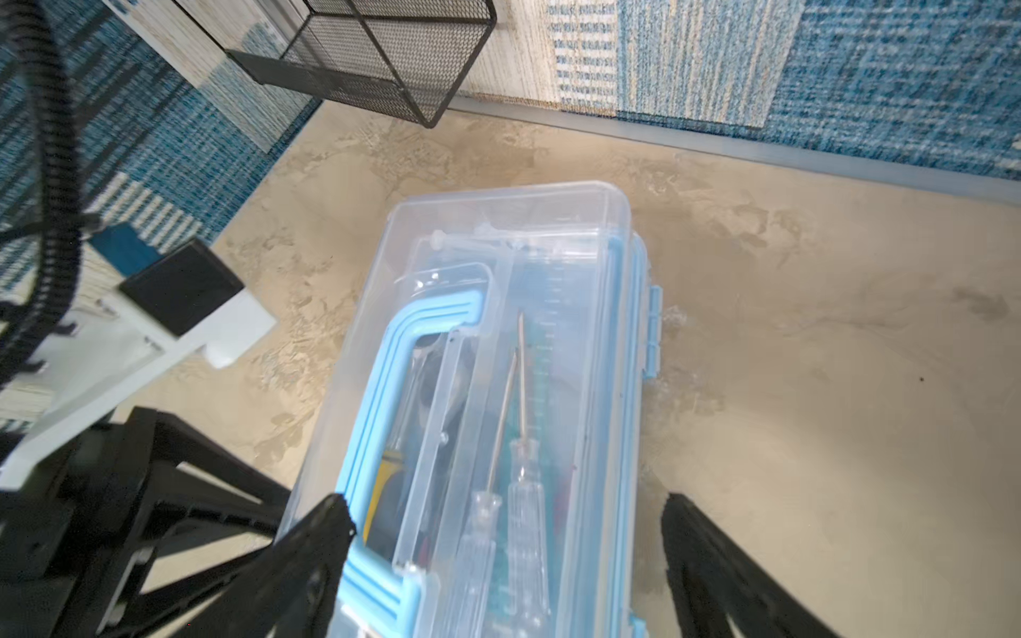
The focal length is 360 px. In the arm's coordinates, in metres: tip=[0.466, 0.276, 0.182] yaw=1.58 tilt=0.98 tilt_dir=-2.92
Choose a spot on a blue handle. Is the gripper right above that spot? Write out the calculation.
Blue handle: pixel (434, 313)
Spot straight below the gripper: (577, 515)
Offset right in the picture: about -0.034 m
Offset up in the picture: about 0.070 m
Picture right, in the arm's axes = (cos(yaw), sin(yaw)) = (cos(1.58), sin(1.58)) = (-0.009, 1.000)
Picture up, in the arm's axes = (-sin(yaw), cos(yaw)) = (-1.000, -0.009)
Move = offset right * picture right + offset up * picture up = -0.034 * (-0.009, 1.000) + 0.070 * (-1.000, -0.009) = (-0.070, -0.035) m
New position = tip + move = (0.466, 0.276) + (-0.070, -0.035) = (0.396, 0.241) m
Length of the move = sqrt((-0.070)^2 + (-0.035)^2) = 0.078 m
Lined up (within 0.02 m)? 0.078 >= 0.02, so no
